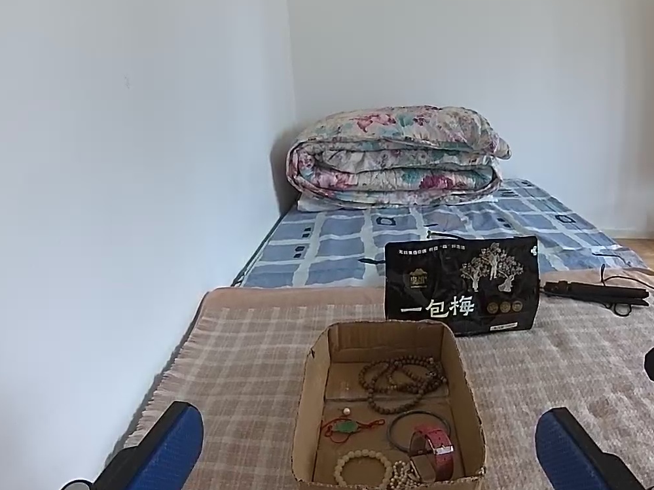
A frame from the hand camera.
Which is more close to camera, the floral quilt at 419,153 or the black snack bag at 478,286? black snack bag
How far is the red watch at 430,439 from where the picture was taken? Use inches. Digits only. 14
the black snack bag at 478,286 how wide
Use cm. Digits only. 14
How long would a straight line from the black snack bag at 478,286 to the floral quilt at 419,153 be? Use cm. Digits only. 81
